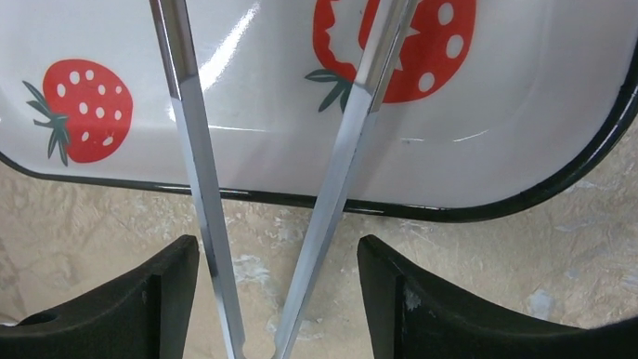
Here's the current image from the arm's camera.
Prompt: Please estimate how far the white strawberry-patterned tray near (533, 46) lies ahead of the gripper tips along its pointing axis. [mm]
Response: 15 mm

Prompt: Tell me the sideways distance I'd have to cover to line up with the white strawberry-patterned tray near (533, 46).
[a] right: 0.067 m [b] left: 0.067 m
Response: [a] right: 0.067 m

